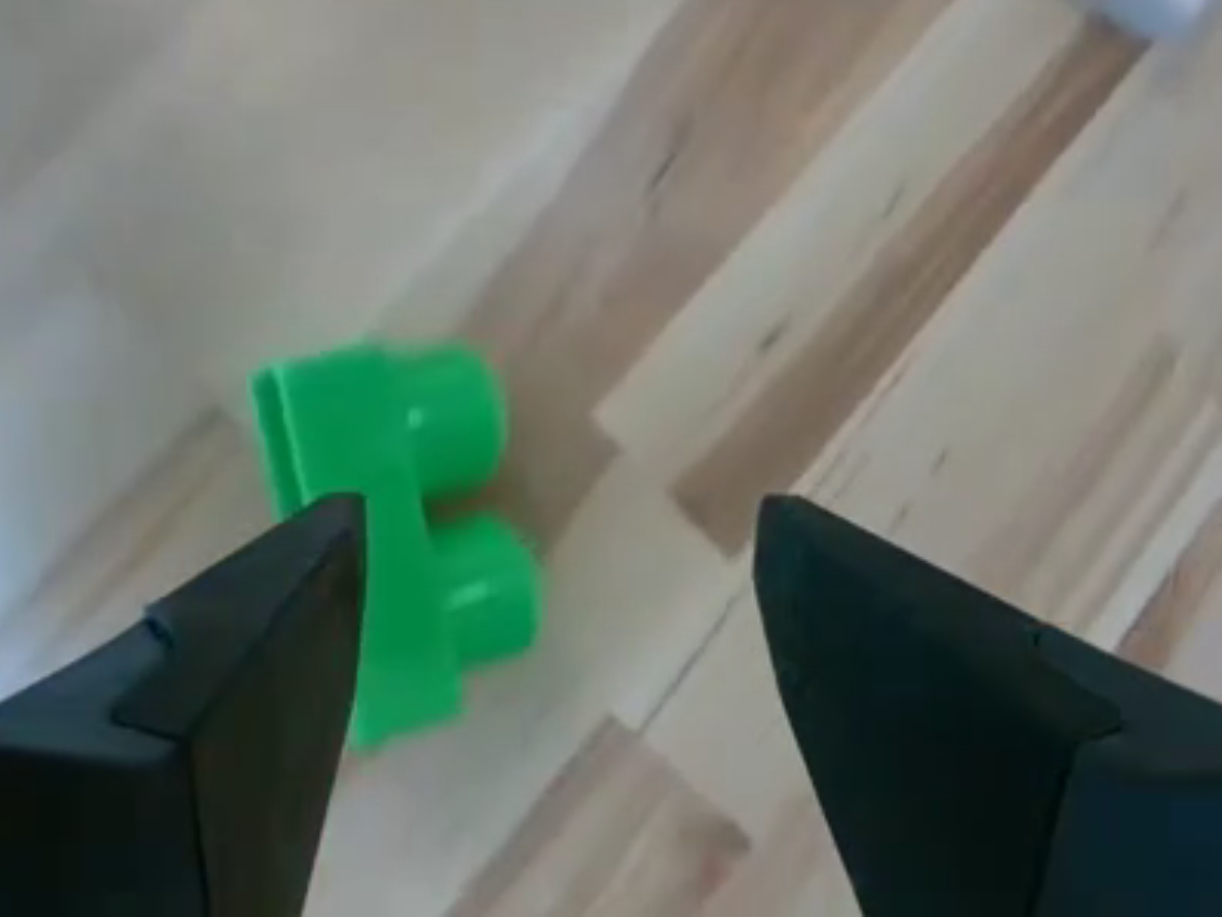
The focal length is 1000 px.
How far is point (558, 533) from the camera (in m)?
0.200
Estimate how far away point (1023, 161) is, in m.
0.229
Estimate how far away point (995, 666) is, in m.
0.069
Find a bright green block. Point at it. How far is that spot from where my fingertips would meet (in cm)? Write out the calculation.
Where the fingertips would meet: pixel (580, 547), depth ~ 11.0 cm
Bright green block: pixel (380, 420), depth ~ 16.4 cm
Forward = object depth - fingertip depth = 16.4 - 11.0 = 5.4 cm
Right of the fingertips ~ -2.8 cm
Down from the fingertips ~ -1.1 cm
Straight-line distance = sqrt(forward**2 + right**2 + down**2) = sqrt(5.4**2 + (-2.8)**2 + (-1.1)**2) = 6.2 cm
